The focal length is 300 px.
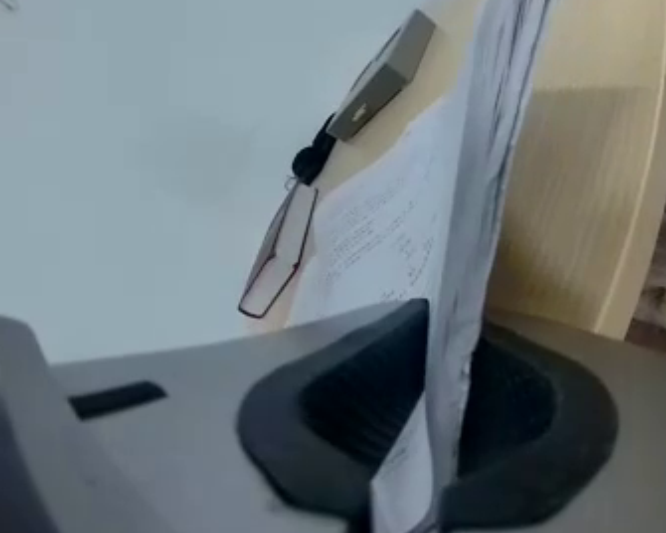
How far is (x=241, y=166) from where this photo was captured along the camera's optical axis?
0.954 metres

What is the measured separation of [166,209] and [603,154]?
1087 mm

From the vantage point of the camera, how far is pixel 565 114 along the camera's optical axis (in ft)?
0.322

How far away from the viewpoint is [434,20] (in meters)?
0.429

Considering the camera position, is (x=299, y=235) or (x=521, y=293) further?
(x=299, y=235)

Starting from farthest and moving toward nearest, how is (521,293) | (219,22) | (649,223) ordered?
1. (219,22)
2. (521,293)
3. (649,223)

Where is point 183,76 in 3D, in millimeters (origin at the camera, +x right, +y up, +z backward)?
(-508, 536, -835)

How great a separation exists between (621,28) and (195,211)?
1.072 metres

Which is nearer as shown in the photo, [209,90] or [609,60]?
[609,60]

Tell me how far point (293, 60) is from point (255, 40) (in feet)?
0.465

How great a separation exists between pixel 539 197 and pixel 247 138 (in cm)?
97.2

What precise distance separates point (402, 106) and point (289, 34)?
0.771 m

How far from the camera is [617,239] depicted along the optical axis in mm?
70

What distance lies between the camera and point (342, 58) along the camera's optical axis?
0.884m

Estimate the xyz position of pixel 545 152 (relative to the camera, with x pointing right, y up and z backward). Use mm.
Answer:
(96, 48, -107)

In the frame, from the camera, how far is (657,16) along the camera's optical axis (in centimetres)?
4.9

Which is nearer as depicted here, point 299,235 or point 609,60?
point 609,60

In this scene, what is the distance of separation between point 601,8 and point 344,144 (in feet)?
1.776

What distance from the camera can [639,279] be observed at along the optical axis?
0.236 feet

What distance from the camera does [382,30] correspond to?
86.4 cm

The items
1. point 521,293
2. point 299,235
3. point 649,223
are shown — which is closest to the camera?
point 649,223

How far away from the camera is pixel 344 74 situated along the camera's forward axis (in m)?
0.905

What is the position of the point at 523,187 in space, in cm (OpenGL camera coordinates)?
(8.6, 3.2, -11.6)
